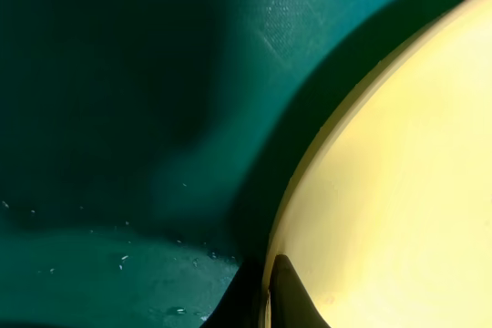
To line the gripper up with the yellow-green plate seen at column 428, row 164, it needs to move 5.4 cm right.
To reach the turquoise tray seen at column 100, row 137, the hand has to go left.
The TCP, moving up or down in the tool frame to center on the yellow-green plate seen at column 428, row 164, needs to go 3.0 cm up.
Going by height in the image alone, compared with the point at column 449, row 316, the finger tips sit higher.
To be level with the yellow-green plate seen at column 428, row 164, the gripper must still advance 1.5 cm.
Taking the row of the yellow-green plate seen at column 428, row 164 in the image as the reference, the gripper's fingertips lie below it.
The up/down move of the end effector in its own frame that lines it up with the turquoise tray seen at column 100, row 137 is 4.6 cm up.
